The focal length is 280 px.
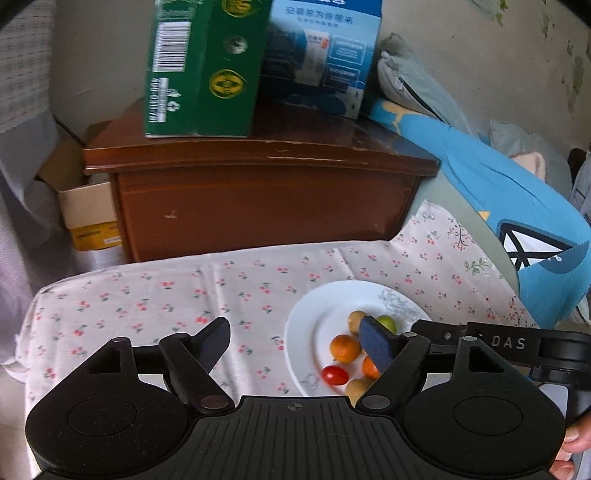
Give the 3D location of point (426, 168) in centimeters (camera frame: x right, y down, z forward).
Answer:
(20.4, -13.6, 38.4)

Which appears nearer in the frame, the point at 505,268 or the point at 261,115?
the point at 505,268

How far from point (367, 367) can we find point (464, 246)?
0.243m

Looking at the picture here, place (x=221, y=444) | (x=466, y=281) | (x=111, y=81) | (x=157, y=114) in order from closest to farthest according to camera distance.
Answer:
(x=221, y=444)
(x=157, y=114)
(x=466, y=281)
(x=111, y=81)

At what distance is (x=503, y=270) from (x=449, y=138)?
0.224 m

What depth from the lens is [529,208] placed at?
0.258 m

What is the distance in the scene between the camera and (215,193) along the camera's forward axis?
1.029 feet

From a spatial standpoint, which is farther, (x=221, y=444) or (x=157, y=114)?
(x=157, y=114)

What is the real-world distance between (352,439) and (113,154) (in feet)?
0.988

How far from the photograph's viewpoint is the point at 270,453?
1.75 inches

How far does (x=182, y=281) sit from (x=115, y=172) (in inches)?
6.22

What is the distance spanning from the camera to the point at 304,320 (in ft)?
1.001

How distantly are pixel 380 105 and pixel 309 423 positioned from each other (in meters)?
0.612

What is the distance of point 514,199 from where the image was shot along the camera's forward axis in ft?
0.911

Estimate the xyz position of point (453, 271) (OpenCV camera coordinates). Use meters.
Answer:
(0.242, 0.024, 0.377)

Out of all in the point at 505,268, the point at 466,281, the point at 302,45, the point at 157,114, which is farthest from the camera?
the point at 302,45

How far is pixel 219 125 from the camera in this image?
9.93 inches

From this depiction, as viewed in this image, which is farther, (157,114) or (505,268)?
(505,268)

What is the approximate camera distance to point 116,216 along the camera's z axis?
29.0 centimetres

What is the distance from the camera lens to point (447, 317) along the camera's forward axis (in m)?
0.362

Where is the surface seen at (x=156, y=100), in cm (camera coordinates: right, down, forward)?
(-13.8, -15.3, 21.5)

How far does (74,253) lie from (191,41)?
0.447m

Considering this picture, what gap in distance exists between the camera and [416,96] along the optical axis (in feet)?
1.316
